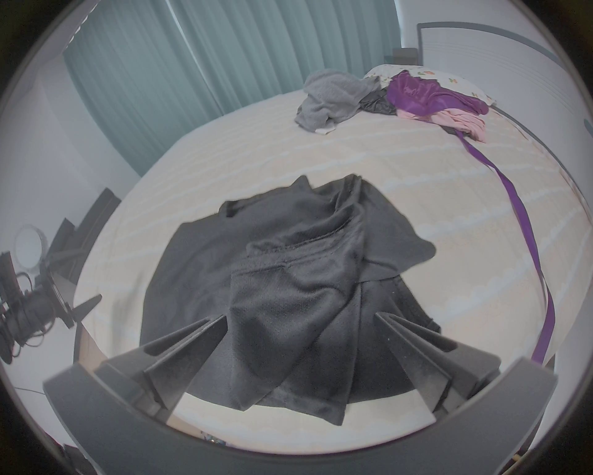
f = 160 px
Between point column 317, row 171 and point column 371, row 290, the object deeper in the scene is point column 317, row 171.
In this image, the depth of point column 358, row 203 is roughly 15 cm.
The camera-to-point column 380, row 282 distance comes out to 12 cm.
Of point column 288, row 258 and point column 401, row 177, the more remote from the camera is point column 401, row 177.
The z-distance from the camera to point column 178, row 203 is 30 cm.
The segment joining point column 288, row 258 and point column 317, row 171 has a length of 15 cm.
